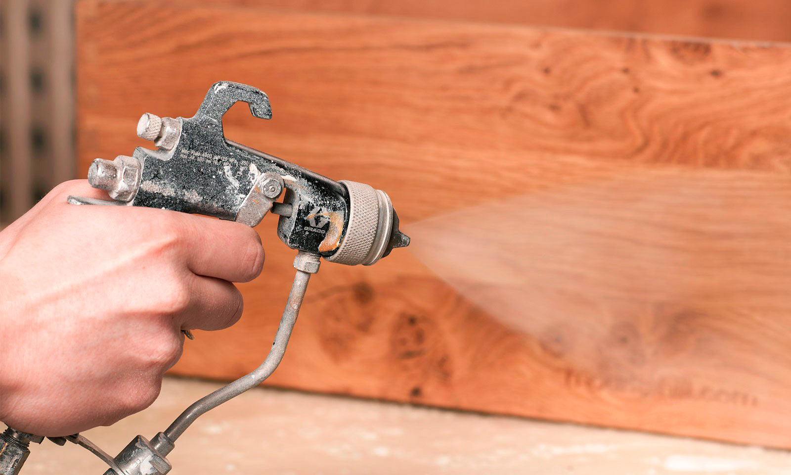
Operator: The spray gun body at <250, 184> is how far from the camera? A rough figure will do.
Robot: 49 centimetres.
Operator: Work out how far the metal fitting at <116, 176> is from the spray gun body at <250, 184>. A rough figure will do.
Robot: 6 centimetres.
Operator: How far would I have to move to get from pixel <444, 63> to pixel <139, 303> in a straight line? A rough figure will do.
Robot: 32 centimetres.
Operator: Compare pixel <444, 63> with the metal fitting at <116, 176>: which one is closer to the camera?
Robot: The metal fitting at <116, 176>.
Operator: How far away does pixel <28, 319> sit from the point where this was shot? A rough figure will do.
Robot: 44 centimetres.
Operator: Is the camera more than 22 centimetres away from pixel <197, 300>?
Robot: Yes.
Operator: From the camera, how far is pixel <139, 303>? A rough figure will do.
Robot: 45 centimetres.
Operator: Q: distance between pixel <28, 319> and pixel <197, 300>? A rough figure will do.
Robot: 7 centimetres.
